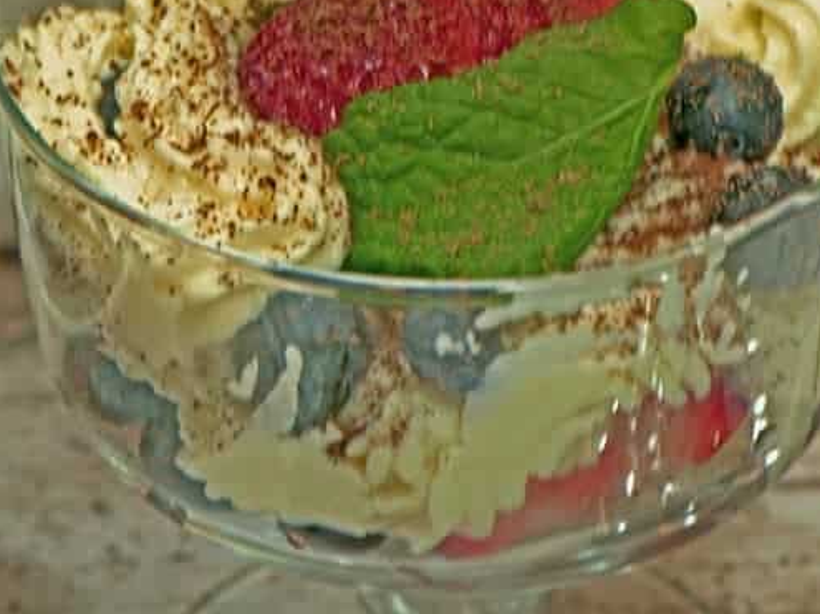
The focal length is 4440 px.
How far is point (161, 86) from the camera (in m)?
0.489
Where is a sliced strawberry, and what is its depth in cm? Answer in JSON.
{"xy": [423, 19], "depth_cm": 48.8}
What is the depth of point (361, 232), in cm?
47.7
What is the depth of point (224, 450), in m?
0.473
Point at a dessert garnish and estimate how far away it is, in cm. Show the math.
Position in the image: (511, 149)
Edges: (350, 252), (694, 17)
Apparent size = √((694 - 350)² + (252 - 17)²) = 417 px
Actual size ≈ 4.5 cm
Distance = focal length · actual size / apparent size = 4440 · 4.5 / 417 = 47.9 cm
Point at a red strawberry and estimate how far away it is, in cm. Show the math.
Position in the image: (612, 467)
Edges: (446, 556), (738, 396)
Apparent size = √((738 - 446)² + (556 - 396)²) = 333 px
Actual size ≈ 3.6 cm
Distance = focal length · actual size / apparent size = 4440 · 3.6 / 333 = 48.0 cm
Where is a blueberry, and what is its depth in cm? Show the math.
Position in the image: (317, 348)
Edges: (246, 325), (358, 379)
Apparent size = √((358 - 246)² + (379 - 325)²) = 124 px
Actual size ≈ 1.3 cm
Distance = focal length · actual size / apparent size = 4440 · 1.3 / 124 = 46.5 cm
